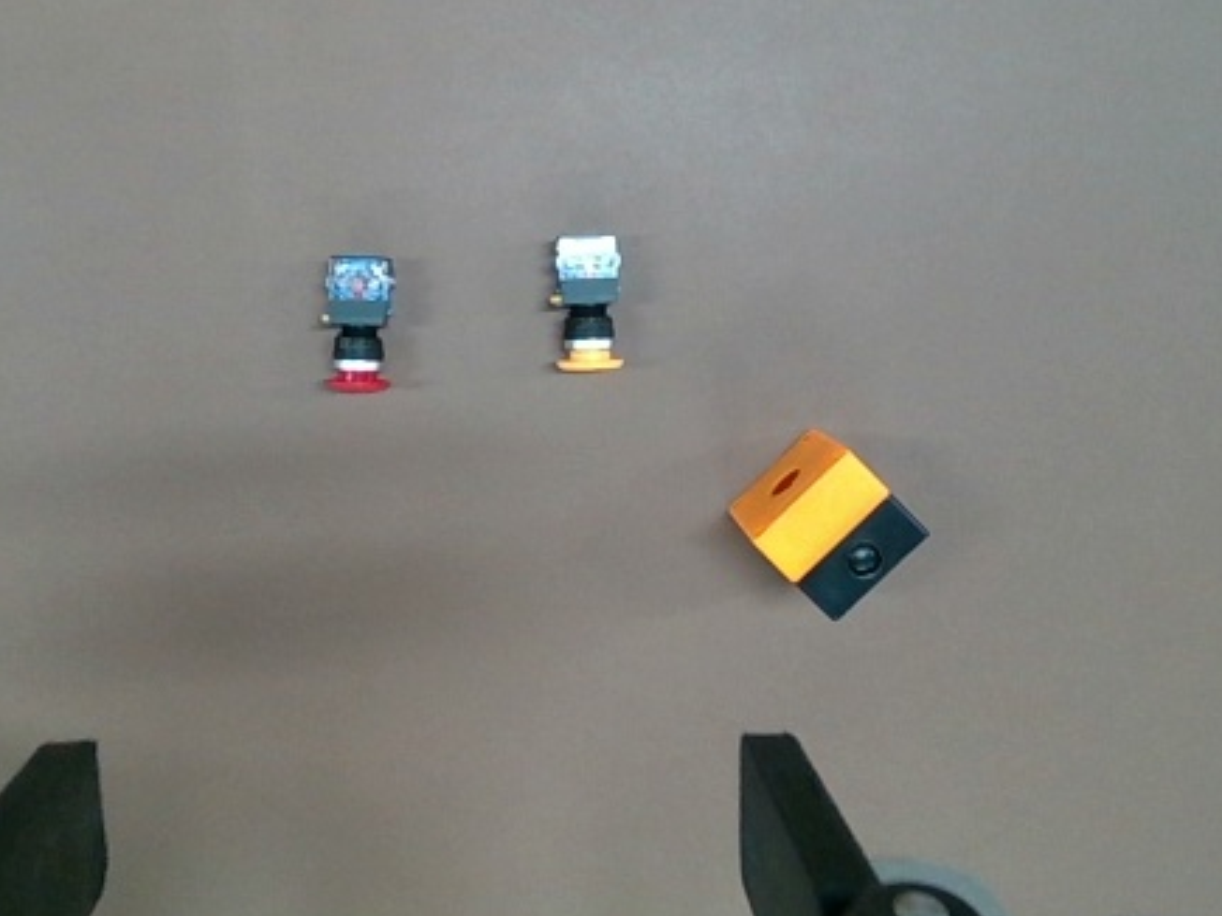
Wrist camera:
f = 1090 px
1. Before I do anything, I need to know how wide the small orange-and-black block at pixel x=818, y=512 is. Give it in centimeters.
The small orange-and-black block at pixel x=818, y=512: about 8.6 cm.
